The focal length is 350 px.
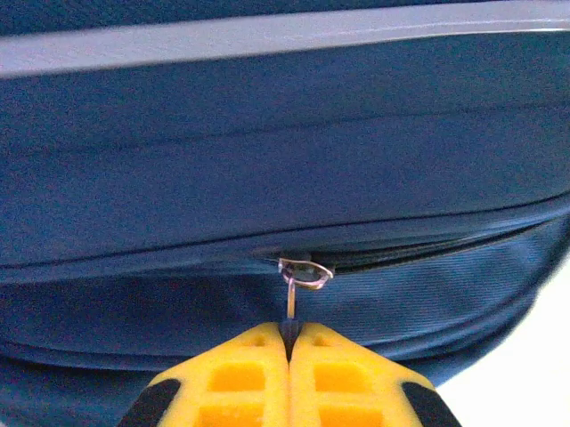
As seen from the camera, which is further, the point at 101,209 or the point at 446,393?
the point at 446,393

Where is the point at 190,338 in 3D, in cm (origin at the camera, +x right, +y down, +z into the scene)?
(-3.1, 4.1, 11.5)

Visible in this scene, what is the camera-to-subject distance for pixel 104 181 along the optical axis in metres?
0.093

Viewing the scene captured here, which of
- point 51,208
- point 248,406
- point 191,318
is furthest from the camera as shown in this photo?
point 191,318

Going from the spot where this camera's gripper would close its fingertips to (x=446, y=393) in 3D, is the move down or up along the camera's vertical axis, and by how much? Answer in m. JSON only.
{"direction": "down", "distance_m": 0.075}

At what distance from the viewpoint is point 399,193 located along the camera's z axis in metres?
0.102

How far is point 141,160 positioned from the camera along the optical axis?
0.307 feet

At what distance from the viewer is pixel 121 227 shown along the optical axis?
0.094 meters

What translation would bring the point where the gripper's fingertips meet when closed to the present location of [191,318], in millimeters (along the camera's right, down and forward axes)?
(-32, 5, 19)

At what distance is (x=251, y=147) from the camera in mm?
96

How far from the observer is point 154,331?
0.376 feet

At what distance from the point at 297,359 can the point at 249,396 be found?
1.4cm

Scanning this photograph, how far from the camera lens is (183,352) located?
115 millimetres

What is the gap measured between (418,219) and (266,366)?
0.063 m

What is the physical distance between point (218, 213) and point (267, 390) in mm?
48

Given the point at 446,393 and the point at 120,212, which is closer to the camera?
the point at 120,212

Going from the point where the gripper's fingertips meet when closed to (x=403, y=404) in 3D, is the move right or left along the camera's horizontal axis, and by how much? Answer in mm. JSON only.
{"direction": "right", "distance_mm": 19}

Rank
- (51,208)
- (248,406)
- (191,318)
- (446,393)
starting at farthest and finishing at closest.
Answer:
(446,393), (191,318), (51,208), (248,406)

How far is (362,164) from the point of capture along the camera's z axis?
0.099 metres

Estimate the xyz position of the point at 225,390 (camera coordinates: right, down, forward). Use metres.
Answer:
(-0.012, 0.036, 0.070)

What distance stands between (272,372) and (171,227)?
0.048 meters

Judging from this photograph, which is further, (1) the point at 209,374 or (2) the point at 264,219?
(2) the point at 264,219

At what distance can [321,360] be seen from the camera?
72 mm

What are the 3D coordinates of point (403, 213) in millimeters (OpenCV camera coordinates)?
(35, 0, 103)

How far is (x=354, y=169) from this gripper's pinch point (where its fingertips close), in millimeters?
46

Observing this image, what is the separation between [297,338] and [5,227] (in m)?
0.080
